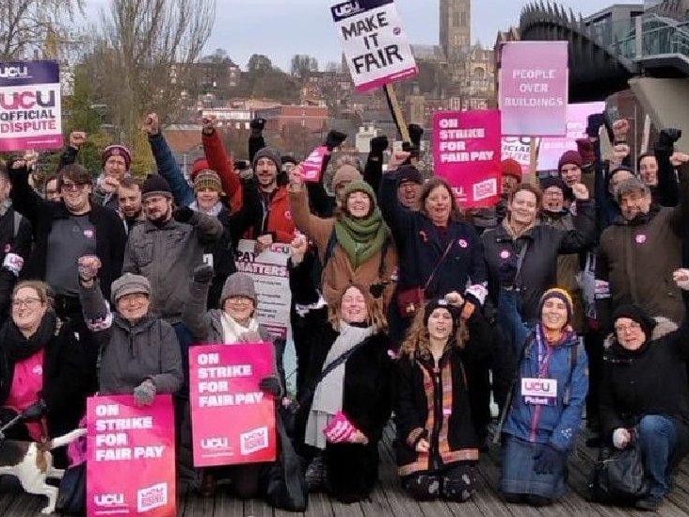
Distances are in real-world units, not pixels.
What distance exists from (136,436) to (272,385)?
0.88 metres

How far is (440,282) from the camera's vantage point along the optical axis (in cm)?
760

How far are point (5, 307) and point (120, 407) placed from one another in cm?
159

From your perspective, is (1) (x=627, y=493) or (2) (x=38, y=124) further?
(2) (x=38, y=124)

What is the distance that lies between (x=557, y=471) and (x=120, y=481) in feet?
8.88

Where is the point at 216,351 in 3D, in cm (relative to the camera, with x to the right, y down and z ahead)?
(-79, 58, 704)

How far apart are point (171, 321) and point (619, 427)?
300 cm

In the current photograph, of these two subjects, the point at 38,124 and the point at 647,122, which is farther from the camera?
the point at 647,122

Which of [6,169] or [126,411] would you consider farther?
[6,169]

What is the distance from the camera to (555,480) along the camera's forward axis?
7.15 metres

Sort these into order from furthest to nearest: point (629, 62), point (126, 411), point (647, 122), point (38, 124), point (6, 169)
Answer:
1. point (629, 62)
2. point (647, 122)
3. point (38, 124)
4. point (6, 169)
5. point (126, 411)

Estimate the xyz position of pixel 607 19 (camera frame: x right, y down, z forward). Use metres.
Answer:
(10.03, -9.12, 43.18)

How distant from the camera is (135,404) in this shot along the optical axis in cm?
686

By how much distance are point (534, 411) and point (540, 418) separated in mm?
65

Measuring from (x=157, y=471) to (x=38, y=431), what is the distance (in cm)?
101

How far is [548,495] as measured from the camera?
712 centimetres

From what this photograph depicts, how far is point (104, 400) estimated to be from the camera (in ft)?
22.4

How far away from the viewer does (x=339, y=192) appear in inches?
323

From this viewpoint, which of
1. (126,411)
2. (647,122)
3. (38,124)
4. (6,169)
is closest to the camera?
(126,411)

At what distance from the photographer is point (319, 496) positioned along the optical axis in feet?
24.0

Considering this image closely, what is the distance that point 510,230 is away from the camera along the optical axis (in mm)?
8062

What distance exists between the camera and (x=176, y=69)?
46.3m

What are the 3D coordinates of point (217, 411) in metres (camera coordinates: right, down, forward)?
(-0.79, 0.95, 7.06)
